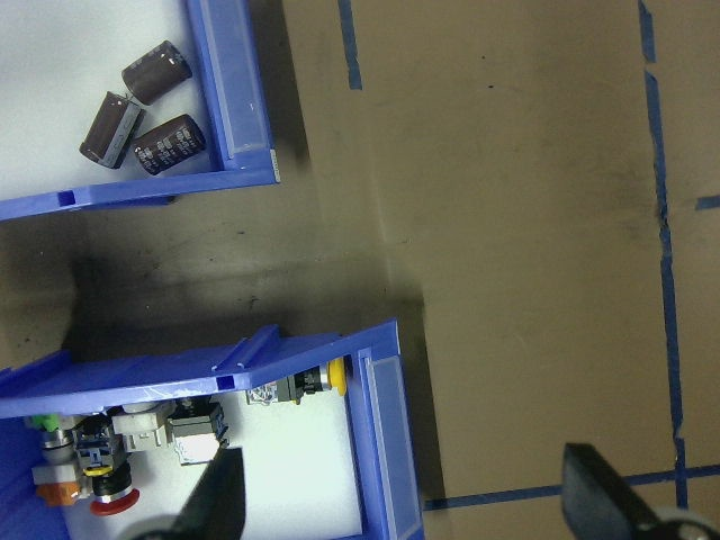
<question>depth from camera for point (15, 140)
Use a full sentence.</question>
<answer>The camera sees point (15, 140) at a depth of 414 mm.</answer>
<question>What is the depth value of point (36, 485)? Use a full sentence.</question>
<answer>Measured from the camera, point (36, 485) is 401 mm away.</answer>
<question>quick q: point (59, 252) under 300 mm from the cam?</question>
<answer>no</answer>
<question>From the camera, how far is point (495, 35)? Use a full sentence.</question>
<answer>Point (495, 35) sits 410 mm from the camera.</answer>
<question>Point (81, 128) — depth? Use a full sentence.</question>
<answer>Point (81, 128) has a depth from the camera of 411 mm.</answer>
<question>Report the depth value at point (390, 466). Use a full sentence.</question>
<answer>From where the picture was taken, point (390, 466) is about 380 mm away.</answer>
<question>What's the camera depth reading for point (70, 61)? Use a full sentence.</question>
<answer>Measured from the camera, point (70, 61) is 403 mm away.</answer>
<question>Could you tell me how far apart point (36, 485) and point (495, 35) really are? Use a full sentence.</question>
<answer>A string stretched from point (36, 485) to point (495, 35) would measure 502 mm.</answer>
